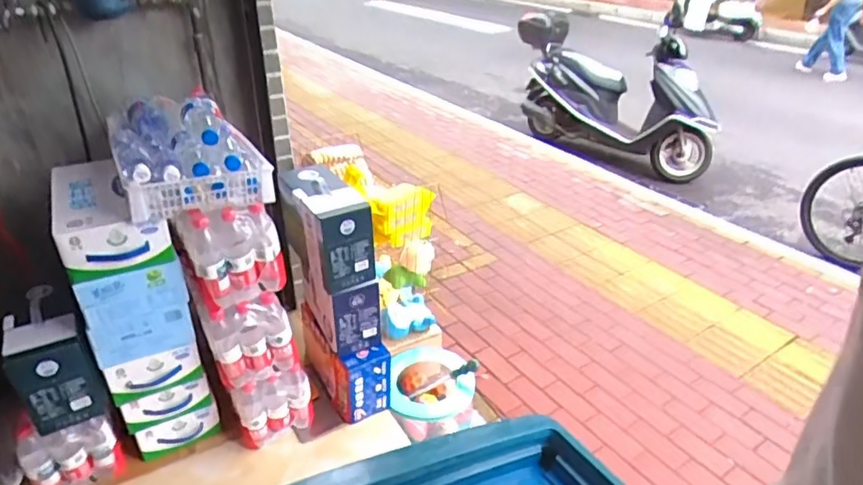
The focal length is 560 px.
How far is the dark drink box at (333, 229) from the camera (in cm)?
143.1
